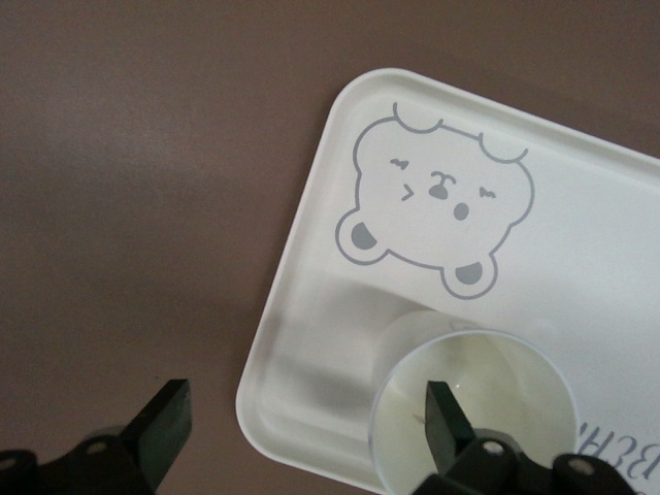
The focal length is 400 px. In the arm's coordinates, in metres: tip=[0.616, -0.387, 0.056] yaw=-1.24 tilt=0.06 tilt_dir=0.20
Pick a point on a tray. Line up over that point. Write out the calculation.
Tray: pixel (452, 203)
Spot straight below the gripper: (314, 358)
Error right in the image ≈ 0.078 m
Error up in the image ≈ 0.085 m
Image right, in the arm's axes = (cos(yaw), sin(yaw)) = (cos(-1.24), sin(-1.24)) = (0.325, -0.946)
Image up, in the arm's axes = (-sin(yaw), cos(yaw)) = (0.946, 0.325)
Move = error right × image right + error up × image up = 0.078 × (0.325, -0.946) + 0.085 × (0.946, 0.325) = (0.106, -0.046) m
Goal = tip + move = (0.616, -0.387) + (0.106, -0.046) = (0.722, -0.433) m
Length of the move = √(0.106² + (-0.046)²) = 0.116 m
Lined up already (within 0.02 m)? 0.116 ≥ 0.02, so no
